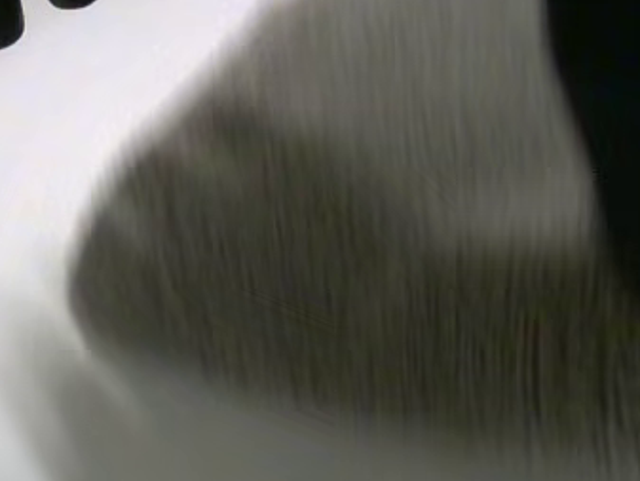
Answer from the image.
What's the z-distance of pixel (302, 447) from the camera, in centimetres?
18.0cm.

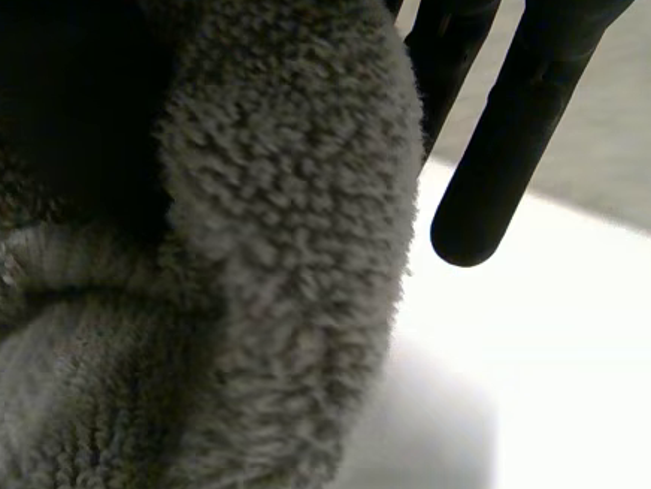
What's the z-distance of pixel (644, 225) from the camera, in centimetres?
58.6cm.

